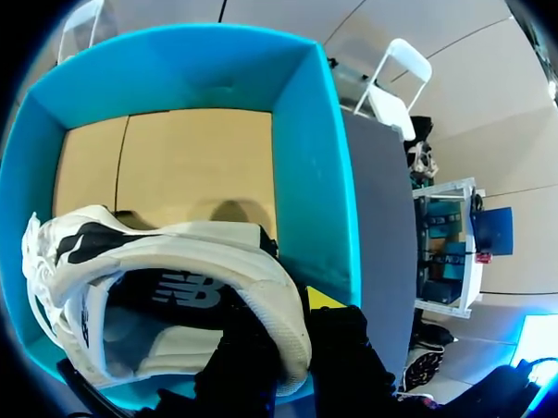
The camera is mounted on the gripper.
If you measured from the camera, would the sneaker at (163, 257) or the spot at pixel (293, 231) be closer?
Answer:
sneaker at (163, 257)
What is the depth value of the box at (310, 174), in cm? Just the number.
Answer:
16.2
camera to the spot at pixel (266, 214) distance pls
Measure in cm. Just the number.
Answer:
24.1
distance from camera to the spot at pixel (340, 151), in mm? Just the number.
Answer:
123
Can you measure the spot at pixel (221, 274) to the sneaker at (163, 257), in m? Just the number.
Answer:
0.026
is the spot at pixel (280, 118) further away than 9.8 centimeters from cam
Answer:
yes
